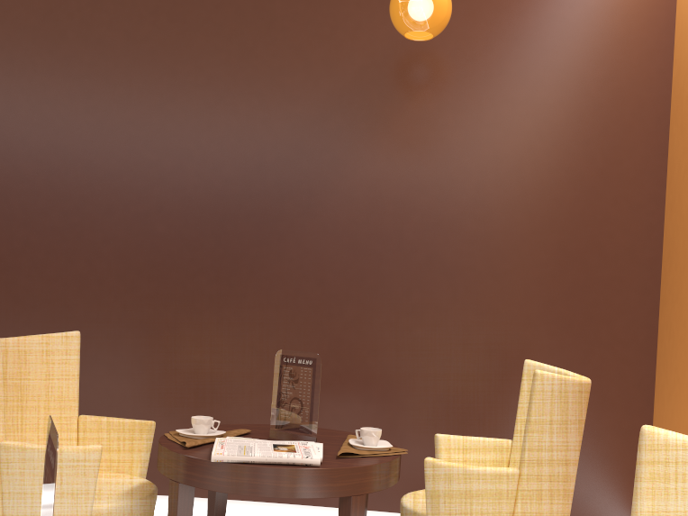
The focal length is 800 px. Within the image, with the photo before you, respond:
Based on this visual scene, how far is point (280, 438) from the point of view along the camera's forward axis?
9.65 ft

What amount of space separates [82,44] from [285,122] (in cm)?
119

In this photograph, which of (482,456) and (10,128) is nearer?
(482,456)

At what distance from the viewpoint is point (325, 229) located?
4.38m

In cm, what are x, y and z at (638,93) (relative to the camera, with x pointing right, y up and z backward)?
(155, 87, -424)

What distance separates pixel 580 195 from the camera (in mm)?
4247

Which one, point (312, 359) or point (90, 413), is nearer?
point (312, 359)

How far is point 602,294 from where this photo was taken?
4194mm

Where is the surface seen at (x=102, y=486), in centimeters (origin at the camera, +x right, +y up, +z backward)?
(-90, -85, -294)

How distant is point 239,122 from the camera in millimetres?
4436

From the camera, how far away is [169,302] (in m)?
4.37

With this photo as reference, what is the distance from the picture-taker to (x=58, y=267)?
14.3 ft

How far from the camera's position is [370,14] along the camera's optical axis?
4443 mm

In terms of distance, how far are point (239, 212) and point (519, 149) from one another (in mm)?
1552

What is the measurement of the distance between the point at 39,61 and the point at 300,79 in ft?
4.65

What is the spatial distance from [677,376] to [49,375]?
2.79 m

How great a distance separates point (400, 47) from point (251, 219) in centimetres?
124

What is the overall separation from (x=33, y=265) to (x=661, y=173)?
133 inches

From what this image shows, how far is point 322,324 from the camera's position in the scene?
171 inches

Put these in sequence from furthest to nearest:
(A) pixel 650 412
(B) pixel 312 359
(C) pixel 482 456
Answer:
(A) pixel 650 412 > (C) pixel 482 456 > (B) pixel 312 359

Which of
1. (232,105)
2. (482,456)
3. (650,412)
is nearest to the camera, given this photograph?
(482,456)

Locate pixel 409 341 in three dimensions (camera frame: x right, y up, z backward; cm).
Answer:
(35, -45, -430)

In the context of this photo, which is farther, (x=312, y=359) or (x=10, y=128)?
(x=10, y=128)
